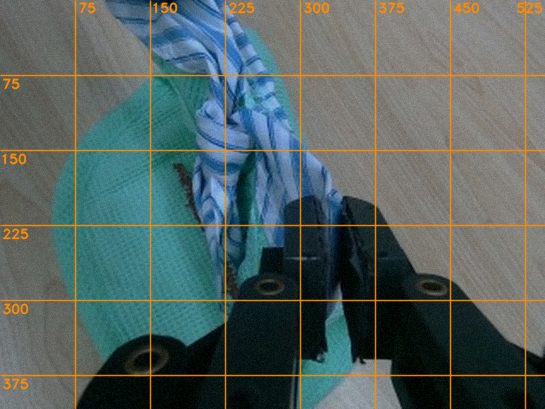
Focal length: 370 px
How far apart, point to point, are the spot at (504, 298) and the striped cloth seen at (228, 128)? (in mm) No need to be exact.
179 mm
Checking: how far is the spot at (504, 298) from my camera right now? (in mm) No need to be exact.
190 mm
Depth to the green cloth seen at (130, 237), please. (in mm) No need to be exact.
179 mm
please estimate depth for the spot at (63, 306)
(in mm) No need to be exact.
168 mm
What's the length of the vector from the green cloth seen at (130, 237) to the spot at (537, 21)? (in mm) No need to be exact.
339 mm
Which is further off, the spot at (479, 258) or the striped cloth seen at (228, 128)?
the spot at (479, 258)
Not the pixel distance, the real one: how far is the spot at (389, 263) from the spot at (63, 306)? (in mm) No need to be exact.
153 mm
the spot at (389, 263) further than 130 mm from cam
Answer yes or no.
no
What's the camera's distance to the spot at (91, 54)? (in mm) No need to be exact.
219 mm
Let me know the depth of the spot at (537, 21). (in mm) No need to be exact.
281 mm
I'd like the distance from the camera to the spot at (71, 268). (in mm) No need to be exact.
172 mm
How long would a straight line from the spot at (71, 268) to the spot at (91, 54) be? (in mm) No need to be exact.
126 mm
